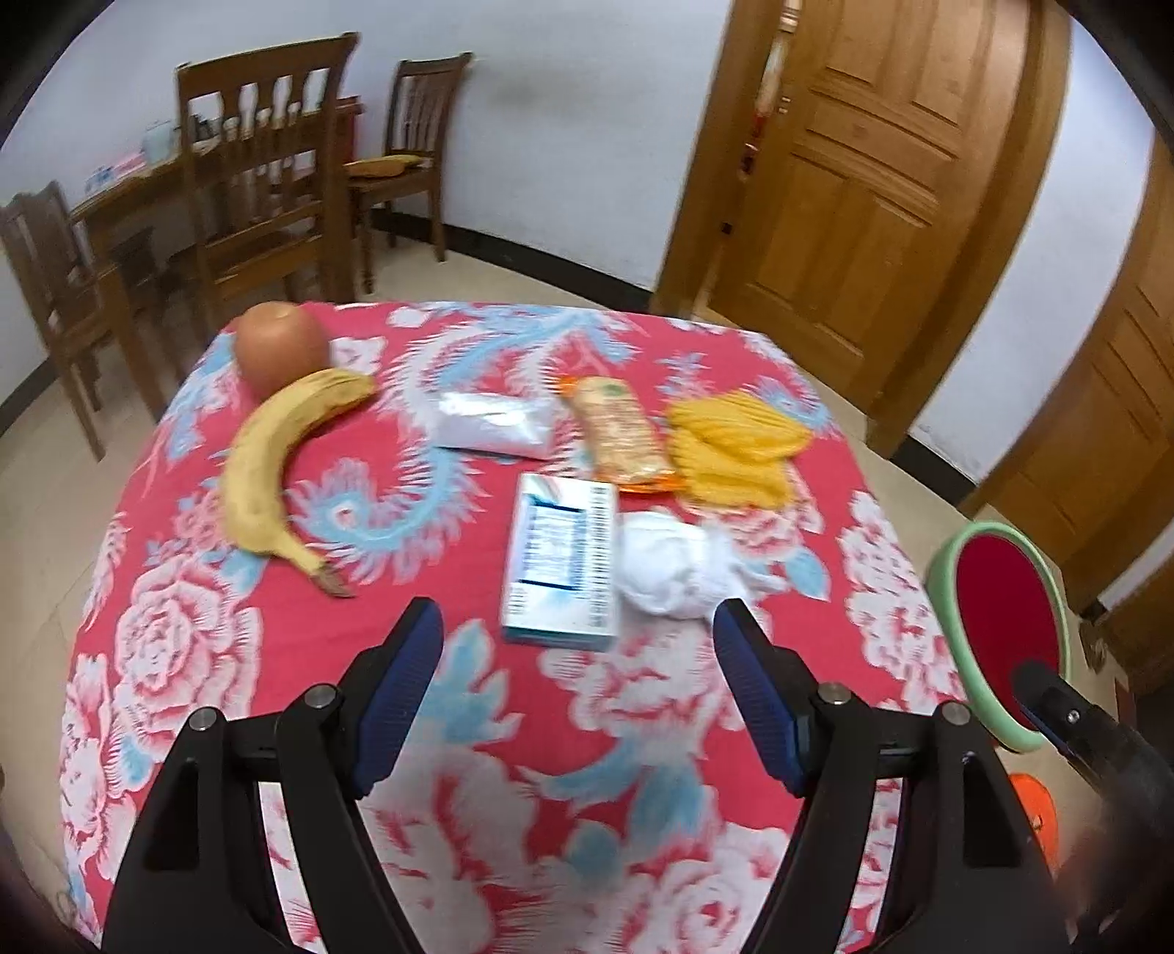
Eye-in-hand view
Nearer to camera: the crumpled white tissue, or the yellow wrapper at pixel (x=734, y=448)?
the crumpled white tissue
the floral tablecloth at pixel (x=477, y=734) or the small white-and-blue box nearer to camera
the floral tablecloth
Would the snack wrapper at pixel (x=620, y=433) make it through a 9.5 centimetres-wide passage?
yes
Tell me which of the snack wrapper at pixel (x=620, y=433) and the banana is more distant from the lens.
the snack wrapper
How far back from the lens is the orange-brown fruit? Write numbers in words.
twenty-four centimetres
